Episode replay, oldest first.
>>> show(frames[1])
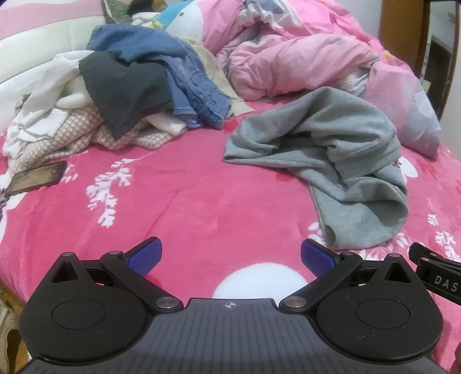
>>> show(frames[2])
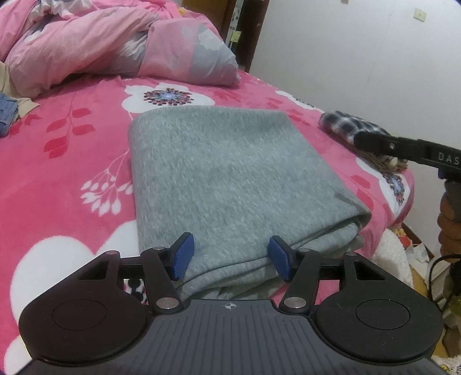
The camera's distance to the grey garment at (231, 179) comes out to 20.8 centimetres.
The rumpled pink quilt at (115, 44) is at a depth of 46.3 centimetres.
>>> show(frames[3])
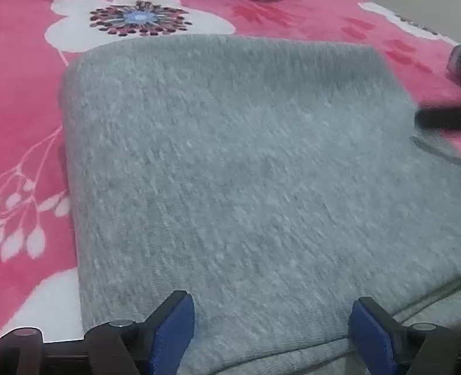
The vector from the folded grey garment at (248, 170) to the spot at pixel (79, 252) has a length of 8.7 centimetres.
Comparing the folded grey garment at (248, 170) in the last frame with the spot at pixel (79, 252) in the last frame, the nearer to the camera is the spot at pixel (79, 252) in the last frame.
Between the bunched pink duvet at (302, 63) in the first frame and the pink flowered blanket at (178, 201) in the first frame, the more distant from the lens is the bunched pink duvet.
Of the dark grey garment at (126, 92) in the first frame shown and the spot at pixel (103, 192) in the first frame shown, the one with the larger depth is the dark grey garment at (126, 92) in the first frame shown.
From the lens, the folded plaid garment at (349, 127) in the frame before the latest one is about 50.4 centimetres away.
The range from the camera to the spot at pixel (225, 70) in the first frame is 63.7 centimetres.
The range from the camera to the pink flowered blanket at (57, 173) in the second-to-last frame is 22.0 centimetres.
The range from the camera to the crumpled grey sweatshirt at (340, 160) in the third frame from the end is 31.5 centimetres.
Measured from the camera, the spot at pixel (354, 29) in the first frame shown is 65.3 centimetres away.
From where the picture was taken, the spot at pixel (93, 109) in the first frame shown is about 35.8 centimetres away.
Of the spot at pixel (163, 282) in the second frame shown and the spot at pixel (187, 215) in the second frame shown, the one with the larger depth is the spot at pixel (187, 215) in the second frame shown.
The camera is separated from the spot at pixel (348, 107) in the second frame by 130.4 centimetres.
